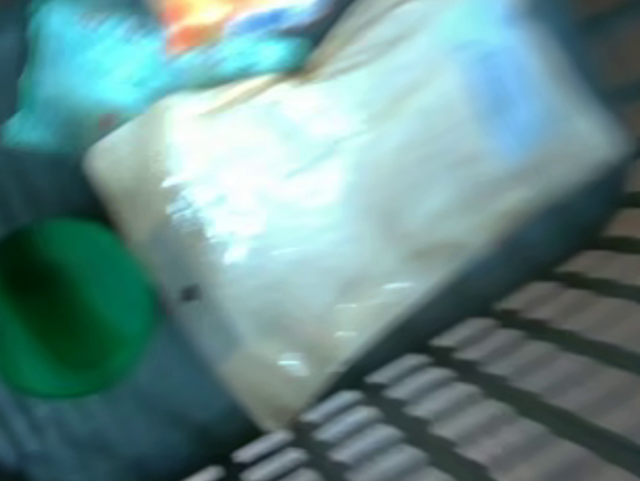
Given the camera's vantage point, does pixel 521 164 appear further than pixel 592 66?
No

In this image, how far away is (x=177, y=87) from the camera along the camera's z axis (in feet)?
0.971

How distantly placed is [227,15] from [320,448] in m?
0.189

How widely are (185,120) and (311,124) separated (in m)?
0.053

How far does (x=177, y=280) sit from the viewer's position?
0.967ft

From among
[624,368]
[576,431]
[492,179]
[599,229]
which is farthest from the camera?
[599,229]

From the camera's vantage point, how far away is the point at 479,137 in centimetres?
32.2

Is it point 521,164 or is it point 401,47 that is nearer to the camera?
point 401,47

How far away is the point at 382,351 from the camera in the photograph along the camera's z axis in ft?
1.105

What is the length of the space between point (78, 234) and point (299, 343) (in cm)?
11.9

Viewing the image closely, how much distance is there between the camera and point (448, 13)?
0.309 meters

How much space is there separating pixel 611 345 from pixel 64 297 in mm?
203

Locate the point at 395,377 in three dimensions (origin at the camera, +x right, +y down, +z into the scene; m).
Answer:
(0.034, 0.064, 0.319)

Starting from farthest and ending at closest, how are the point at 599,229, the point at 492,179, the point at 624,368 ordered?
the point at 599,229
the point at 492,179
the point at 624,368

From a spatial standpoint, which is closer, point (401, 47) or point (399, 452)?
point (399, 452)

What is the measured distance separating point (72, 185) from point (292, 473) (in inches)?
6.48

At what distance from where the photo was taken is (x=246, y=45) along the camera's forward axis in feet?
1.008

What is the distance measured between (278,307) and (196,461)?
9.0 cm

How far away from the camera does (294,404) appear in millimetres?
320

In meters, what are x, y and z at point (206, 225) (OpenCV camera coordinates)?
(-0.048, -0.006, 0.285)

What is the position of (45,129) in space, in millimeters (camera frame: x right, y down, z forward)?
(-117, -47, 281)

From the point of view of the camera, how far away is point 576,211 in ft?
1.165

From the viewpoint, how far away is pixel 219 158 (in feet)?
0.926
